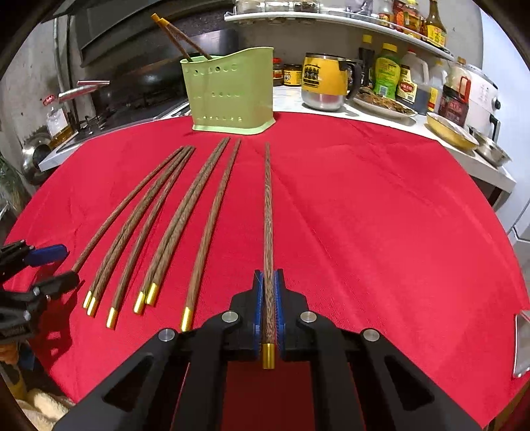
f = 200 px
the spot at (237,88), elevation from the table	72 millimeters
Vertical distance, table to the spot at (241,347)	51 millimeters
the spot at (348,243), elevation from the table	0 millimeters
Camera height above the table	125 millimeters
